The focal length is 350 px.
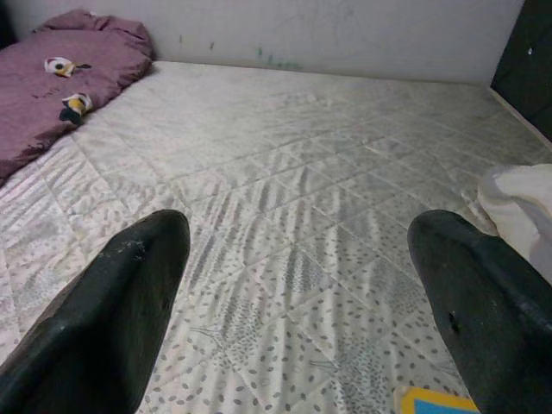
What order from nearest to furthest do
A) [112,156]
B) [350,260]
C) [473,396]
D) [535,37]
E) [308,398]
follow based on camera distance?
1. [473,396]
2. [308,398]
3. [350,260]
4. [112,156]
5. [535,37]

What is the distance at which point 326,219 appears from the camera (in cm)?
63.7

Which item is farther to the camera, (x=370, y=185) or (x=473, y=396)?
(x=370, y=185)

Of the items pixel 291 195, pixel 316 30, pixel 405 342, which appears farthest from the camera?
pixel 316 30

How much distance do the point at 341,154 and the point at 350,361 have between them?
514 millimetres

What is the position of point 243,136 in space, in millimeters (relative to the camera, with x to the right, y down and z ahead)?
(-88, -175, 880)

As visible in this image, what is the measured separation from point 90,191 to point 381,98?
89.0 centimetres

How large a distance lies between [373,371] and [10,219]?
25.16 inches

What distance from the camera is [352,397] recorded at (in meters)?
0.392

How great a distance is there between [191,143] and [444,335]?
82.0 cm

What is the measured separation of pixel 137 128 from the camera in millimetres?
900

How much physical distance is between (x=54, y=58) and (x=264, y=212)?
1.004 metres

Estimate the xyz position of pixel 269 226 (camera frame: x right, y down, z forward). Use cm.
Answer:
(-1.6, 3.6, 61.5)

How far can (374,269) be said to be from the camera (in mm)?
547

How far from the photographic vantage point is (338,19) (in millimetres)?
1212

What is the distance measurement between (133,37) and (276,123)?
71.2 cm

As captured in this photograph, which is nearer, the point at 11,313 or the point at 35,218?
the point at 11,313

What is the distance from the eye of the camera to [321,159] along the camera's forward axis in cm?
80.6

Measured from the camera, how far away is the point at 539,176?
573 millimetres

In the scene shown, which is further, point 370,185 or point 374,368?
point 370,185

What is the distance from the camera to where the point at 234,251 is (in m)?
0.564

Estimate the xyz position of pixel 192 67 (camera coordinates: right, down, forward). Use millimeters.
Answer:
(-319, -516, 1299)

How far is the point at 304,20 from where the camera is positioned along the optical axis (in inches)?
48.44
